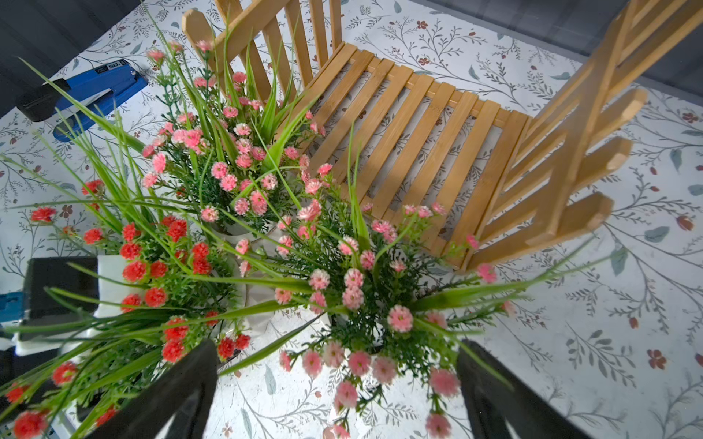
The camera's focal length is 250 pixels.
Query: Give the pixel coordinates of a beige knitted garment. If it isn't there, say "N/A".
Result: N/A
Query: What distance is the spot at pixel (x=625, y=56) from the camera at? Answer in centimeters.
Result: Roughly 17.6 cm from the viewpoint.
